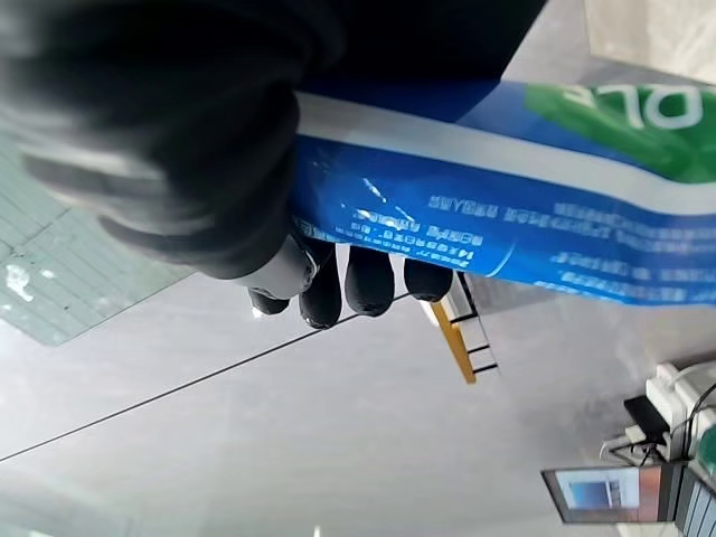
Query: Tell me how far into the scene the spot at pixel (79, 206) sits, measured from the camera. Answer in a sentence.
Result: Along the camera's viewing axis, the spot at pixel (79, 206) is 0.066 meters out.
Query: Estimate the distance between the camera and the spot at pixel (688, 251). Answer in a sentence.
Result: The spot at pixel (688, 251) lies at roughly 0.075 meters from the camera.
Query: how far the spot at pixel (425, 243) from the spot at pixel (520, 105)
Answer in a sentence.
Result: The segment joining the spot at pixel (425, 243) and the spot at pixel (520, 105) has a length of 0.035 meters.
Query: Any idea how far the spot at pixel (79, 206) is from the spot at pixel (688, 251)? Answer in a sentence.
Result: The Euclidean distance from the spot at pixel (79, 206) to the spot at pixel (688, 251) measures 0.124 meters.
